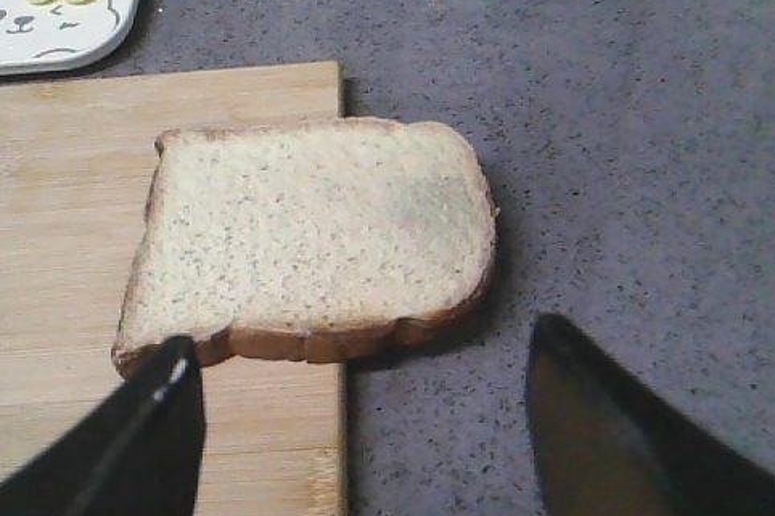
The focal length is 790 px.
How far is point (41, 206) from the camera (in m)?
0.35
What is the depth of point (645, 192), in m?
0.34
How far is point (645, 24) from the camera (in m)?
0.41
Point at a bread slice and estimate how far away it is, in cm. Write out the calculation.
Position in the image: (336, 238)
Edge pixels: (139, 251), (494, 231)
Size in pixels = sqrt((494 - 139)**2 + (251 - 231)**2) = 356 px
Actual size ~ 13.4 cm
Depth = focal length * actual size / size in pixels = 790 * 13.4 / 356 = 29.7 cm
